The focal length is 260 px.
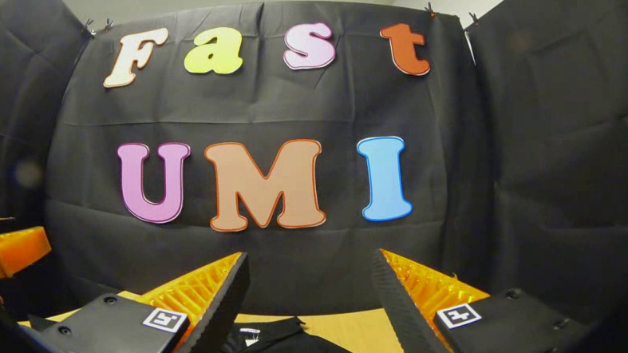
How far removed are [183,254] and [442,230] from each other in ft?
2.89

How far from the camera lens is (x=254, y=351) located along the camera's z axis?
0.50 meters

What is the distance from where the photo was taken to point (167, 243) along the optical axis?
29.10 inches

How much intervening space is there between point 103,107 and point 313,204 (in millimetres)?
934

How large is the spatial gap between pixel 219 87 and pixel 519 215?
4.117ft

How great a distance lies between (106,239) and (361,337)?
3.010ft

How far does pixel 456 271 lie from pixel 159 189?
110.6cm

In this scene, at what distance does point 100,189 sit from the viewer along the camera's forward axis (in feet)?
2.38

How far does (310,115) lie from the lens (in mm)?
851

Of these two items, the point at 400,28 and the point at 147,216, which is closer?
the point at 147,216

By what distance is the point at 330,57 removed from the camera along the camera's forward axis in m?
0.89

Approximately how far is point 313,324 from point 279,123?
74.1 centimetres

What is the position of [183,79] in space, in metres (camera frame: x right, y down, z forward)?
(-0.478, -0.400, 0.823)

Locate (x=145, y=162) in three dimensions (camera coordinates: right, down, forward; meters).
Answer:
(-0.572, -0.045, 0.764)

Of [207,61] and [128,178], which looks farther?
[207,61]

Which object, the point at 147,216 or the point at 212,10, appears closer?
the point at 147,216

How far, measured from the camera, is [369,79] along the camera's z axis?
88.7 centimetres

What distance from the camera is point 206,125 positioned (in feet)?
2.65

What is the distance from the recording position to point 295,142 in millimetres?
826

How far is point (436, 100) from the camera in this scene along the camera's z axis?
2.968 ft

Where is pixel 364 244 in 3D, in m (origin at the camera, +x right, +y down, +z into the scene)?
(0.162, 0.248, 0.807)
